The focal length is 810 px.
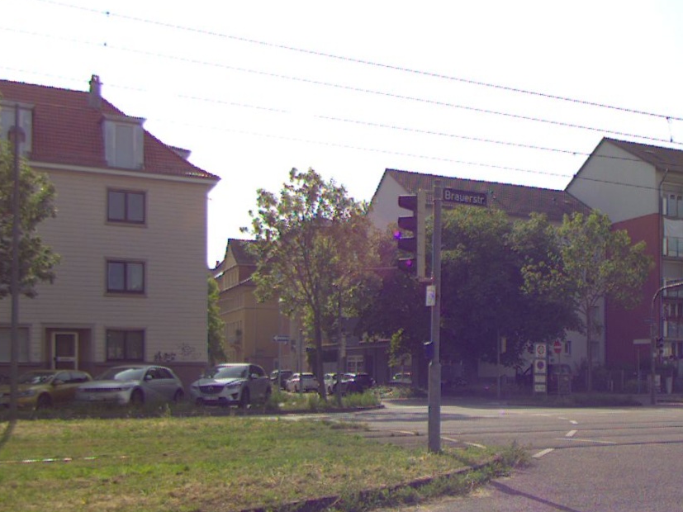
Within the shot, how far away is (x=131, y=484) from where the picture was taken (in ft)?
25.7

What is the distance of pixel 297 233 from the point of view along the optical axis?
3386 centimetres

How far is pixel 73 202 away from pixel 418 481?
32.7m

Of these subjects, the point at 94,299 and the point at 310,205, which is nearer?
the point at 310,205

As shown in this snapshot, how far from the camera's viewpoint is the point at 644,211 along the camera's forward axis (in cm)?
5325

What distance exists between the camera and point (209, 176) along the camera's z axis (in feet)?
131

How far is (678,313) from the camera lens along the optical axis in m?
52.1

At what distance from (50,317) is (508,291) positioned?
21.5 meters

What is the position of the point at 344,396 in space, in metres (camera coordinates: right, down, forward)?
(0.13, 4.97, 29.99)

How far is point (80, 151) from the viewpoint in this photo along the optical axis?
38821 mm

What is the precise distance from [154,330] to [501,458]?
30.6 m

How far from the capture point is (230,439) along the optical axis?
42.1 feet

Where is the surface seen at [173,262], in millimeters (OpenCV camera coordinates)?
(-7596, 351, 39307)

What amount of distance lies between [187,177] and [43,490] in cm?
3292

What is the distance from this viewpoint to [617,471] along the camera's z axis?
30.1 feet

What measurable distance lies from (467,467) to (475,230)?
34515mm

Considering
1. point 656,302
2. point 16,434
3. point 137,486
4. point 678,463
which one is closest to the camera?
point 137,486

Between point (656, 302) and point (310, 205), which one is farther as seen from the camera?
point (656, 302)

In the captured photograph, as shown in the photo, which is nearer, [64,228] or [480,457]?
[480,457]

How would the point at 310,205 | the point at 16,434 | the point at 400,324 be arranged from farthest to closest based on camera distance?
the point at 400,324 → the point at 310,205 → the point at 16,434

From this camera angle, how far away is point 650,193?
5290cm

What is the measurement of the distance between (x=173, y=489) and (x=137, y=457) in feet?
10.6

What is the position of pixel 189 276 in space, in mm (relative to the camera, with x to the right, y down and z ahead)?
(-6887, 1000, 39456)
